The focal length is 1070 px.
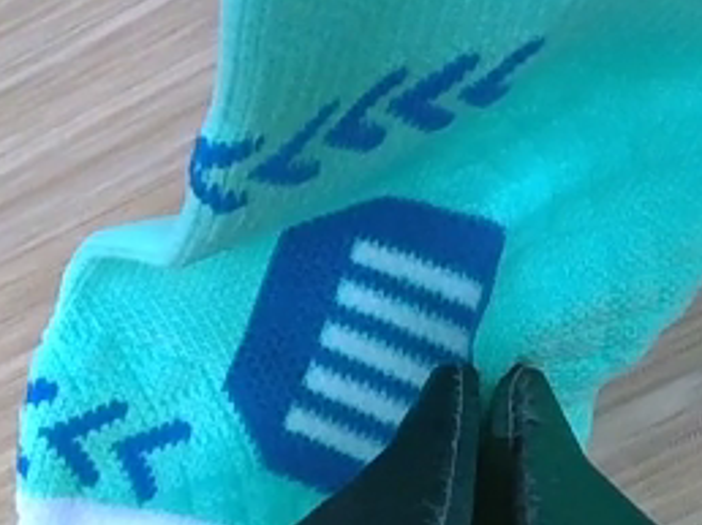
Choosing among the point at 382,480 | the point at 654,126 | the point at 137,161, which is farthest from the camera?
the point at 137,161

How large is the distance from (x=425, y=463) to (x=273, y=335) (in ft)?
0.146

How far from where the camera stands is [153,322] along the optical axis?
0.503 feet

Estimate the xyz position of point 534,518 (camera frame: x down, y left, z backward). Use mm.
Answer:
(22, -16, -91)

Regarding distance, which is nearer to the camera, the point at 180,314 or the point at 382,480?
the point at 382,480

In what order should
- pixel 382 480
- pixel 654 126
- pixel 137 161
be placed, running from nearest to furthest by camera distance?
pixel 382 480
pixel 654 126
pixel 137 161

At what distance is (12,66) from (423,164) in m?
0.109

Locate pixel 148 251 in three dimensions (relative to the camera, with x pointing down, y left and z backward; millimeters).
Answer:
(-1, 28, -156)

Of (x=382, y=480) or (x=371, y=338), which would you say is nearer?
(x=382, y=480)

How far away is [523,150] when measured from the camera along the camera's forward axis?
142 millimetres

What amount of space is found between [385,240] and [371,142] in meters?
0.019

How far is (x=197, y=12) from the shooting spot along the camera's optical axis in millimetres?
207

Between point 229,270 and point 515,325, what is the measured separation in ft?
0.130

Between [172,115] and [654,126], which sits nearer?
[654,126]

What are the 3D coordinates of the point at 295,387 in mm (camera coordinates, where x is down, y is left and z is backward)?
(17, 7, -147)

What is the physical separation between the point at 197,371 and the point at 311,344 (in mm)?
17

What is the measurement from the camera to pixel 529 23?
11.9 cm

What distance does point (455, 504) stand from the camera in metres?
0.098

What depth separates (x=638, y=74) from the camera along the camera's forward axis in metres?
0.134

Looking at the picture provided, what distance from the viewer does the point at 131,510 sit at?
6.06 inches

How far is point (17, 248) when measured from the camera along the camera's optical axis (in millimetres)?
205

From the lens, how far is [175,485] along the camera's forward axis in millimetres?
151

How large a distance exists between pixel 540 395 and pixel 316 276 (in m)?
0.035
